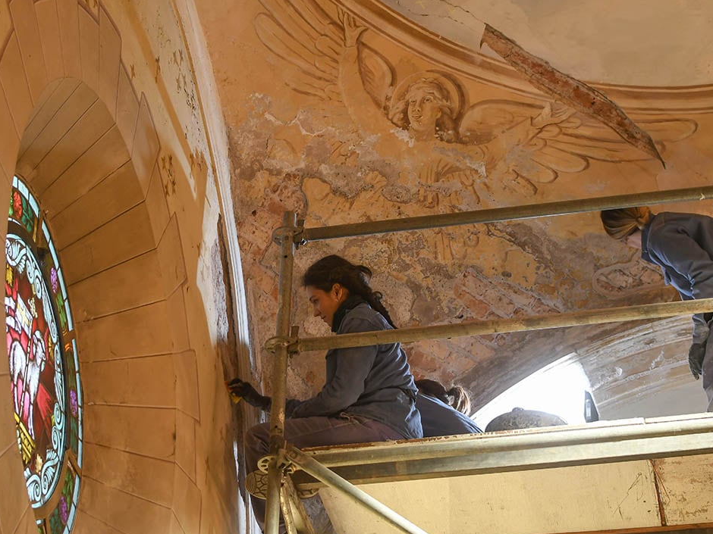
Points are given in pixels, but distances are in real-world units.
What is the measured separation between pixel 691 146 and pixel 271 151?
303 centimetres

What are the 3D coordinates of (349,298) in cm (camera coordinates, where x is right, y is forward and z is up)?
(-4, 519, -16)

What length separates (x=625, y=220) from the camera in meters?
5.53

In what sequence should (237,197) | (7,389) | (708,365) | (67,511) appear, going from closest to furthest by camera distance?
(7,389) < (67,511) < (708,365) < (237,197)

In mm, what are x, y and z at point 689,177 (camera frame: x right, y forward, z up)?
(2397, 7190, 644)

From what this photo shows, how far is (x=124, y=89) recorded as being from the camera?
4.16 meters

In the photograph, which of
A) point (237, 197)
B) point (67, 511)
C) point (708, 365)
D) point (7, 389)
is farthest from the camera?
point (237, 197)

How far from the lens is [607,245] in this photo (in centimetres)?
735

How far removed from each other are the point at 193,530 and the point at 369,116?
133 inches

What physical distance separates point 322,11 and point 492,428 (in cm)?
288

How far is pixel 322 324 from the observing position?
6.97 m

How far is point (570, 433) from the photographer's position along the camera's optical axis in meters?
4.10

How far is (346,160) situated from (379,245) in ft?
2.24

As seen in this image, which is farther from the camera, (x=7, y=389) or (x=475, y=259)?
(x=475, y=259)

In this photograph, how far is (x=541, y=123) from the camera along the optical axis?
7082mm

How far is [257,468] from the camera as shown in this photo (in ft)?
15.4

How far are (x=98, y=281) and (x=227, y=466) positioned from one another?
4.00 feet

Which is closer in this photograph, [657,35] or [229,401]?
[229,401]

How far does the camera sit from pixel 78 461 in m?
4.28

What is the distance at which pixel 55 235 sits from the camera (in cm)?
434

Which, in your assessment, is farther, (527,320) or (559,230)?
(559,230)

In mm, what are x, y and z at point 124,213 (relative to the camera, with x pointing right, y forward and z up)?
(-1001, 4310, 233)

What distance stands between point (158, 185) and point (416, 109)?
9.32 ft
